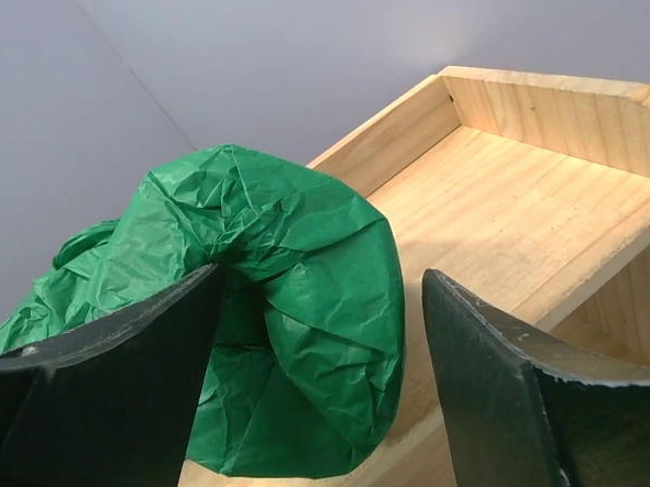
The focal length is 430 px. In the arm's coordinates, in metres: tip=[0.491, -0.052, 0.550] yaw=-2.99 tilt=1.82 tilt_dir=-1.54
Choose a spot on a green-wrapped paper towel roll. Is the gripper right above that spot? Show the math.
Green-wrapped paper towel roll: at (299, 401)
Going straight down, the gripper lands at: (321, 277)
Error right in the image: about -0.021 m
Error up in the image: about -0.026 m
Image right, in the arm's axes = (cos(yaw), sin(yaw)) = (cos(-2.99), sin(-2.99)) = (-0.989, -0.151)
Image up, in the arm's axes = (-sin(yaw), cos(yaw)) = (0.151, -0.989)
Move = error right * image right + error up * image up = -0.021 * (-0.989, -0.151) + (-0.026) * (0.151, -0.989) = (0.017, 0.029) m
New position = tip + move = (0.491, -0.052) + (0.017, 0.029) = (0.508, -0.023) m
Length of the move = sqrt(0.017^2 + 0.029^2) = 0.034 m
Lined up (within 0.02 m)? 0.034 >= 0.02, so no
